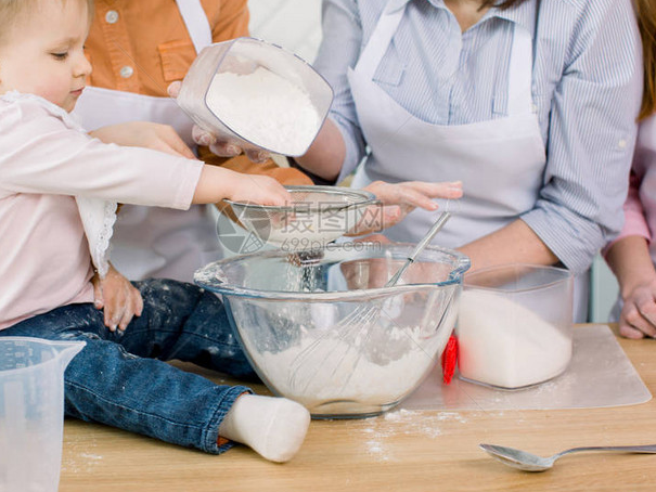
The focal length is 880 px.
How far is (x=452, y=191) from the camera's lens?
1093mm

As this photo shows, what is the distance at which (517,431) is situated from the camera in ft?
3.10

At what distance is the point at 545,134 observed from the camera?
144 cm

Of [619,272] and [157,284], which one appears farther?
[619,272]

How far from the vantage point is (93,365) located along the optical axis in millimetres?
960

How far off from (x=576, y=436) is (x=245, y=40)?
600 mm

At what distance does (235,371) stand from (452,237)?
21.2 inches

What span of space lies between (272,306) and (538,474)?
1.04 feet

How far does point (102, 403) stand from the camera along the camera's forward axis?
933mm

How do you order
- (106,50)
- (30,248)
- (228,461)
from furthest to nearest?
1. (106,50)
2. (30,248)
3. (228,461)

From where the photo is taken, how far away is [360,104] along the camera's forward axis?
1506 mm

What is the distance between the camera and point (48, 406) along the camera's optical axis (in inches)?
30.2

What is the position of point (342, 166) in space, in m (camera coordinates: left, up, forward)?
(-0.02, 0.14, 1.54)

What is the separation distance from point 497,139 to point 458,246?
197 mm

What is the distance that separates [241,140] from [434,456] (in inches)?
17.7

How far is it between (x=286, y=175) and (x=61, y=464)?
2.13 ft

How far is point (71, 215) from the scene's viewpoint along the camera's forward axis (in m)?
1.10

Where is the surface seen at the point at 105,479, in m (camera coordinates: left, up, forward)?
(0.21, -0.22, 0.84)

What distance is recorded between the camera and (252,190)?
40.6 inches

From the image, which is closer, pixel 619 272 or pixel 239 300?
pixel 239 300

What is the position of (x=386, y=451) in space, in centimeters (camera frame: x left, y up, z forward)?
(-6, -21, 90)

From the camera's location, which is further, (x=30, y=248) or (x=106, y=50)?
(x=106, y=50)

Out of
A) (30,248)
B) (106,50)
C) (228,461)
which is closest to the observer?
(228,461)
